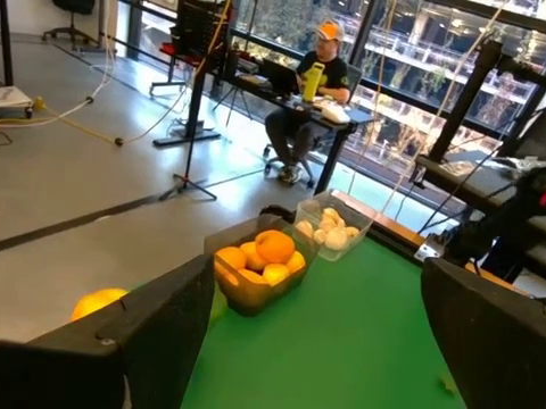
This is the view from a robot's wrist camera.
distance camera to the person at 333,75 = 263.1 cm
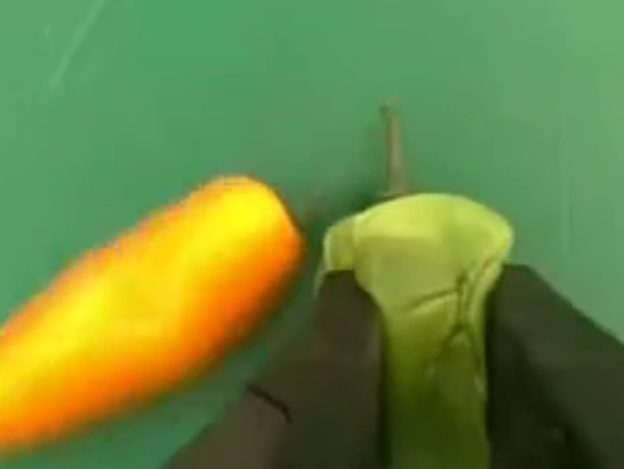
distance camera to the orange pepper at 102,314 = 10.7 cm
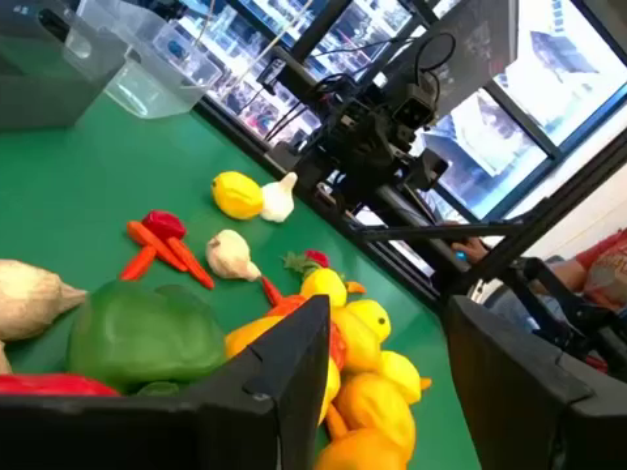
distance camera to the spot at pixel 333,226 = 75.1 cm
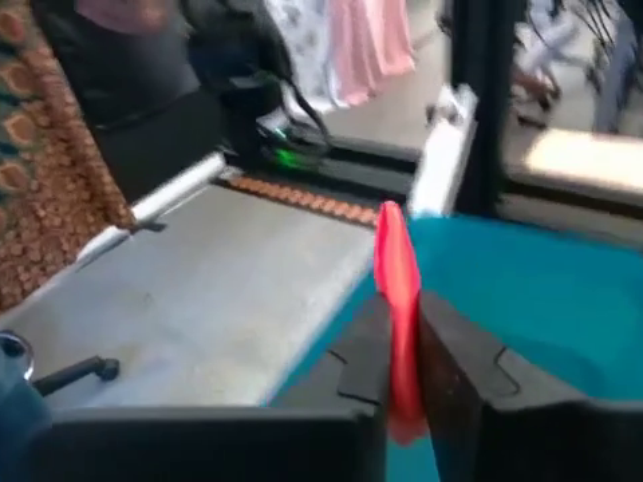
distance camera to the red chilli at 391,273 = 10.4 cm
